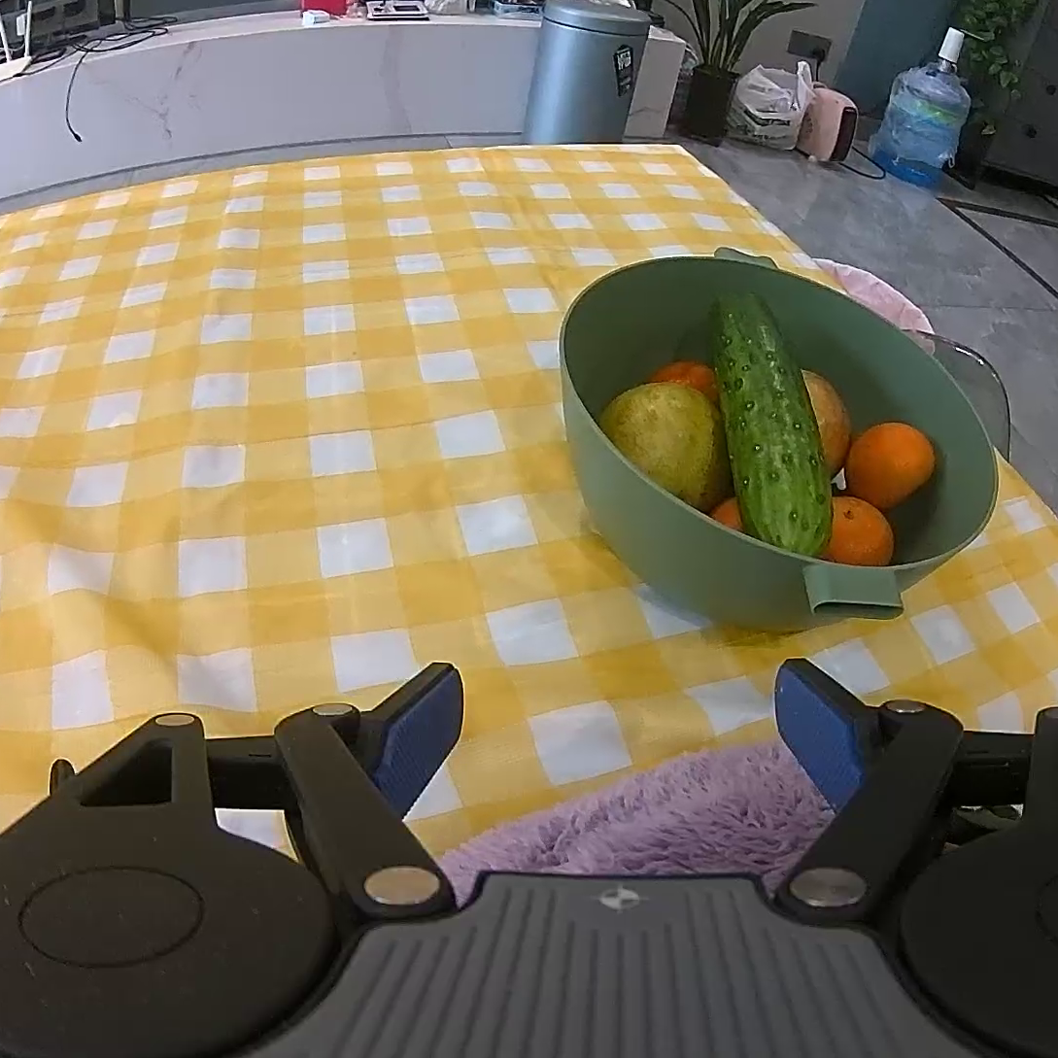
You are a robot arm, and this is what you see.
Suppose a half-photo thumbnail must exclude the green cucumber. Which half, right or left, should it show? left
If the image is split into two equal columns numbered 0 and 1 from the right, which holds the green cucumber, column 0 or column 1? column 0
